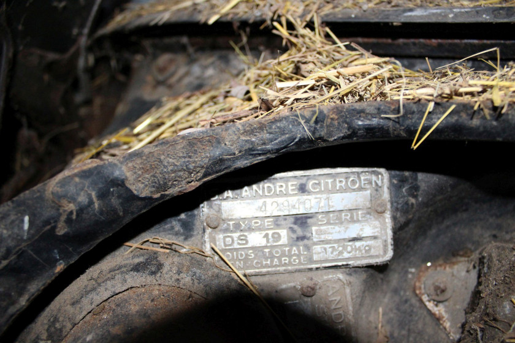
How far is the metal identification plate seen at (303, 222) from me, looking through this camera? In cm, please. Estimated at 21.4 cm.
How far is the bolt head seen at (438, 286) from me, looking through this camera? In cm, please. Estimated at 23.2 cm.
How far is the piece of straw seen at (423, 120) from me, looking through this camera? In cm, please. Estimated at 18.6 cm.
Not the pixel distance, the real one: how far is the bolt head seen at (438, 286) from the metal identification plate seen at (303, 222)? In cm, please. Close to 7.3 cm.
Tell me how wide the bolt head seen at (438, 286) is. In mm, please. Around 13 mm, I'd say.
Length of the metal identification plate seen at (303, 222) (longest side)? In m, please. Roughly 0.079 m.
